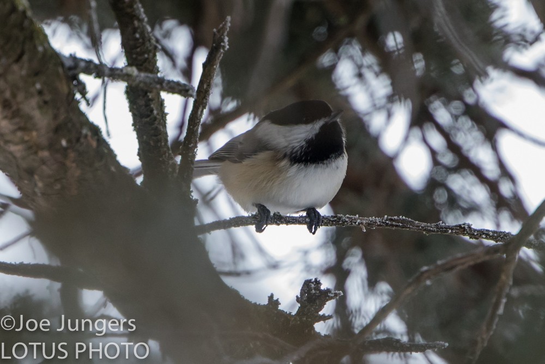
Comparing the tree branch @ x=201, y=105 and the bird, the more distant object is the bird.
Point x=400, y=182 appears at a camera distance of 52.3 centimetres.
Judging by eye, point x=409, y=207 is 52.1 centimetres from the camera.
The segment joining point x=112, y=245 and point x=409, y=207 has a length of 24.6 centimetres.
From the lens, point x=112, y=245 is about 32.9 centimetres away.
Point x=7, y=67 appears at a camera distance of 28.4 centimetres.
